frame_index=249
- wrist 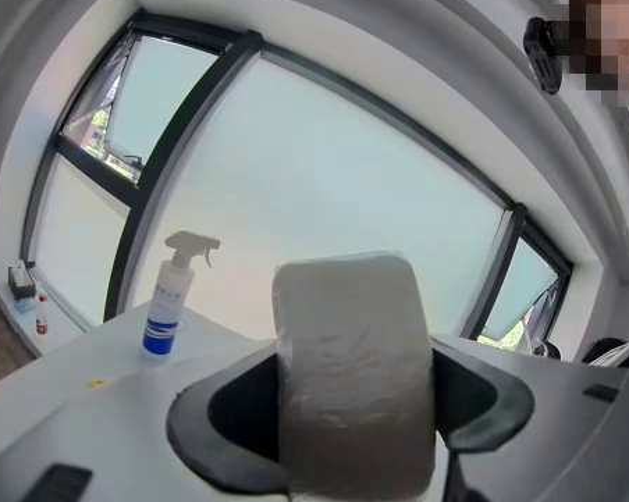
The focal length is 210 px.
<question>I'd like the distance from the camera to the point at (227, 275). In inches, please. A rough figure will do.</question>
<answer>36 inches</answer>
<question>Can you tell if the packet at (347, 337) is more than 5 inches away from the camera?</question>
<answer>nope</answer>
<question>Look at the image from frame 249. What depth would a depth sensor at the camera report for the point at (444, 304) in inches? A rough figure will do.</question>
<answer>37 inches</answer>
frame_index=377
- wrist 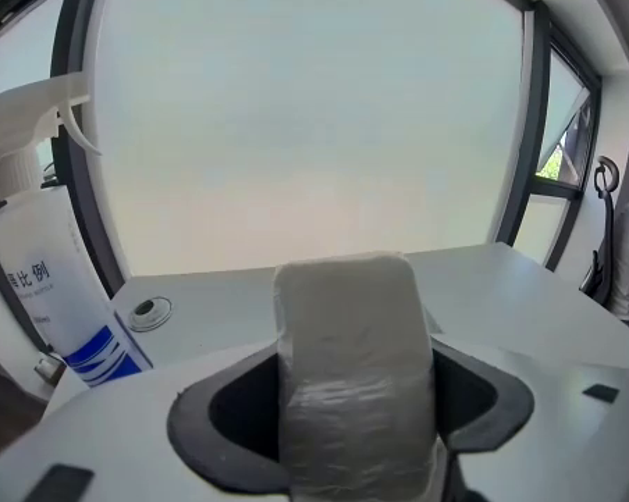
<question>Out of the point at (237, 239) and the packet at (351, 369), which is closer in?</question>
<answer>the packet at (351, 369)</answer>
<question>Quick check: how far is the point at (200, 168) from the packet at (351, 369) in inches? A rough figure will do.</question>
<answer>27 inches</answer>
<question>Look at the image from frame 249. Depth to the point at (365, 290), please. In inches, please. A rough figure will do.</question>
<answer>3 inches</answer>
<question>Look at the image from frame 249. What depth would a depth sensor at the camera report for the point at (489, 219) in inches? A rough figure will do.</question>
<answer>36 inches</answer>
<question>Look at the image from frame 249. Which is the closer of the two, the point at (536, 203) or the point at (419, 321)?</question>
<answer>the point at (419, 321)</answer>
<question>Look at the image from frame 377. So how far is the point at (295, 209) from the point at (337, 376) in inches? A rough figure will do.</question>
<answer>24 inches</answer>
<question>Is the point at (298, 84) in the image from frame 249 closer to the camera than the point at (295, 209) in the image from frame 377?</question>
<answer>nope</answer>
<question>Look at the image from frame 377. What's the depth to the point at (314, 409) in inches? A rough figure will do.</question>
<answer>3 inches</answer>
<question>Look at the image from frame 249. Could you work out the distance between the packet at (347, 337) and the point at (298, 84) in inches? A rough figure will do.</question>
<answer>44 inches</answer>
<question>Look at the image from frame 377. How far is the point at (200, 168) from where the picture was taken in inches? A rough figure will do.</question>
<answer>23 inches</answer>
